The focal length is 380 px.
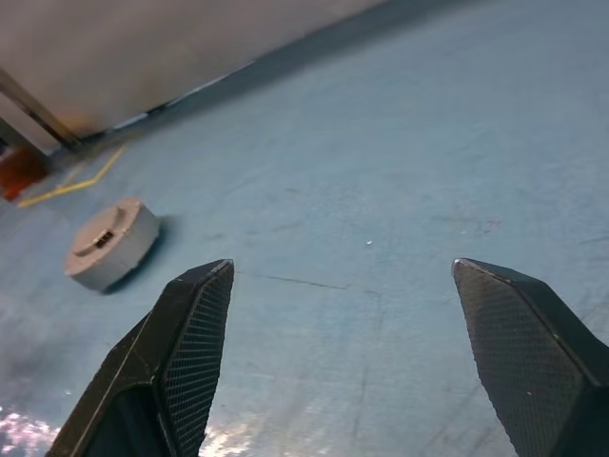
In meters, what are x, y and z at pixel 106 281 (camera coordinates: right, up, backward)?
(-0.171, -0.045, -0.329)

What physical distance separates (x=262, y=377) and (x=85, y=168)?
28.82 inches

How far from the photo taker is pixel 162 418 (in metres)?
0.06

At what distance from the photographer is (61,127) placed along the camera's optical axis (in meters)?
0.90

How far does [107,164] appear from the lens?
694 millimetres

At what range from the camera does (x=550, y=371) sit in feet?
0.21

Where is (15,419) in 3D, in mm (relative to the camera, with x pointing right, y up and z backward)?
(-224, -149, -294)

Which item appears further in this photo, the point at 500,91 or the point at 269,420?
the point at 500,91

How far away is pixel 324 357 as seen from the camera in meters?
0.19

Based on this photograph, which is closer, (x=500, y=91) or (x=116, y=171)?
(x=500, y=91)

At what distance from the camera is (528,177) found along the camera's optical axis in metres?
0.19

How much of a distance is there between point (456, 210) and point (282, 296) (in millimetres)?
110

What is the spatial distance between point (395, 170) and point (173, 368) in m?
0.21

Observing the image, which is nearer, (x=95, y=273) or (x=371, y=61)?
(x=95, y=273)

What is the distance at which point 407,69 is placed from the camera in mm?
329

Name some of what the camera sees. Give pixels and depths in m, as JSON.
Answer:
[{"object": "housing", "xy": [112, 243], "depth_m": 0.321}]

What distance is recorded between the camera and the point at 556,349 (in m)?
0.06
